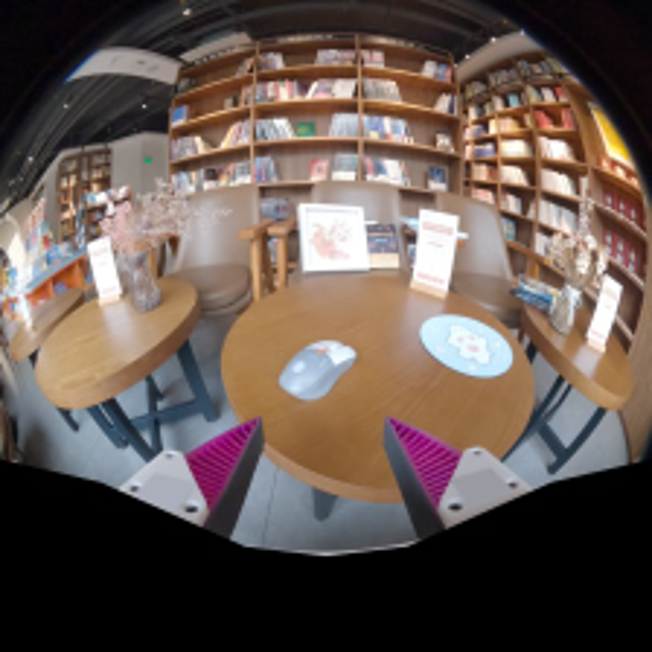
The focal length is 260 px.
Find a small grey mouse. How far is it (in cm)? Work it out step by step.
Location: (309, 374)
Endpoints: (300, 351), (331, 382)
Span in the image = sqrt((331 - 300)^2 + (382 - 351)^2) = 44 px
Real span ≈ 6.1 cm
Distance from the camera = focal length * real span / span in the image = 260 * 6.1 / 44 = 36.0 cm
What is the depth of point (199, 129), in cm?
161.5
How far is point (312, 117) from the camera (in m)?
1.67
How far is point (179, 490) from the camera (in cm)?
6.7
